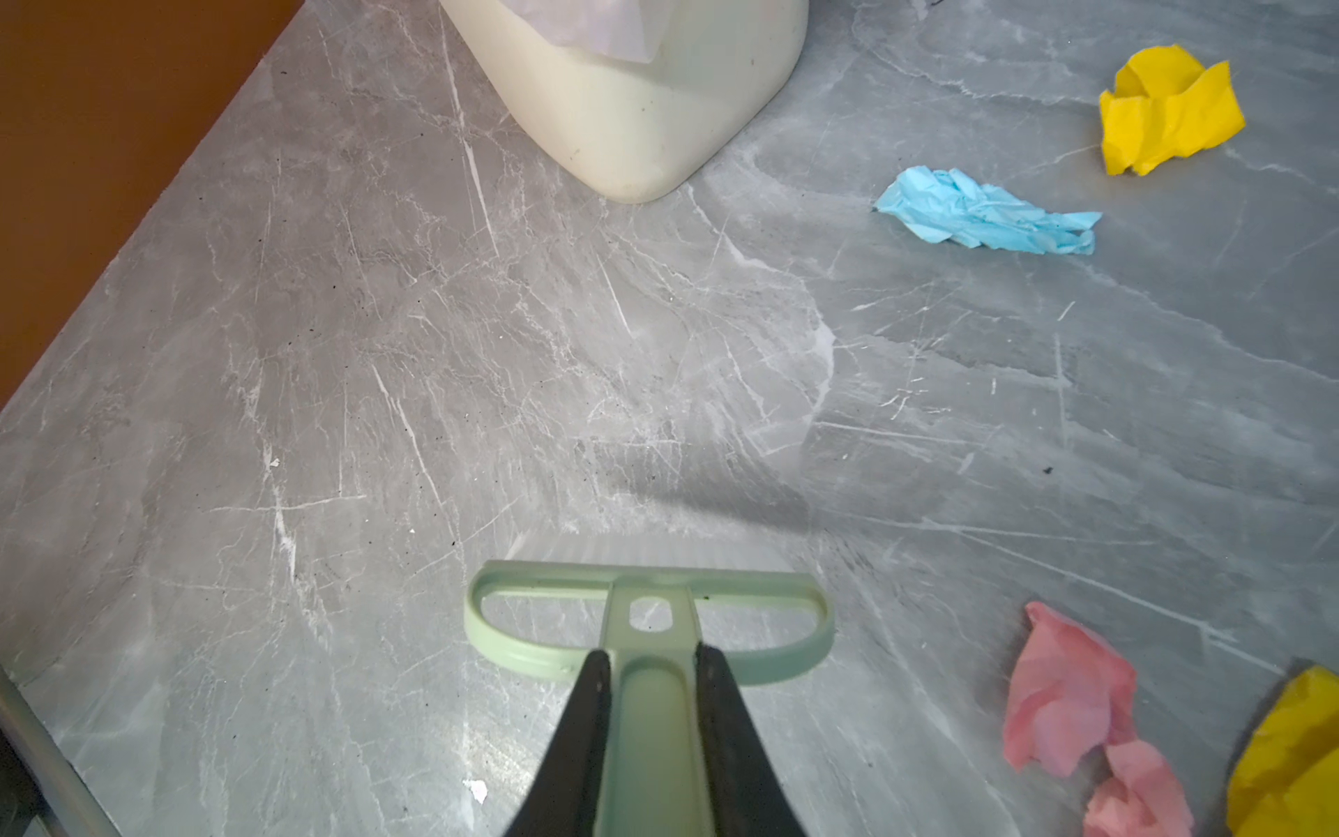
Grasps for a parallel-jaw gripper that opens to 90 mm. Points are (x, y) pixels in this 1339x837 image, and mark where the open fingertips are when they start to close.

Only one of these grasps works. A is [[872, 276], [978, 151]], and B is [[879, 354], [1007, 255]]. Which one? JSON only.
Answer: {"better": "A", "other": "finger_hits_object"}

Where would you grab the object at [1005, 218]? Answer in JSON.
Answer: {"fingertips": [[877, 256], [1041, 197]]}

